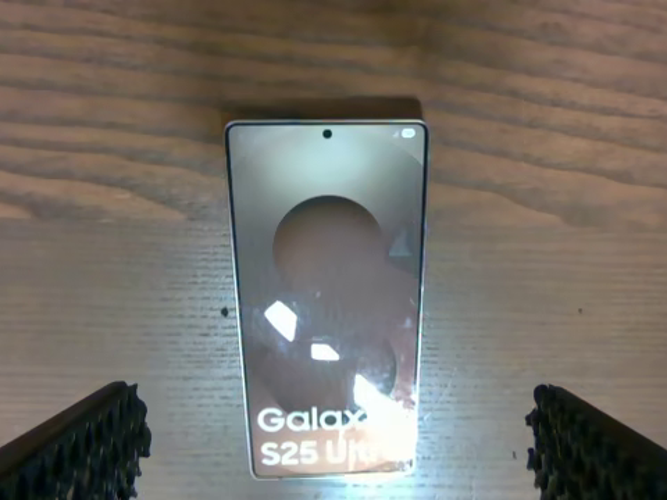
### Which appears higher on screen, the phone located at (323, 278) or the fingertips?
the phone located at (323, 278)

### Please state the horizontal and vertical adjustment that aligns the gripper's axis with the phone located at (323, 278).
left: 0.4 inches; down: 0.8 inches

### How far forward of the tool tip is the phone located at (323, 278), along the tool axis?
~3.6 inches

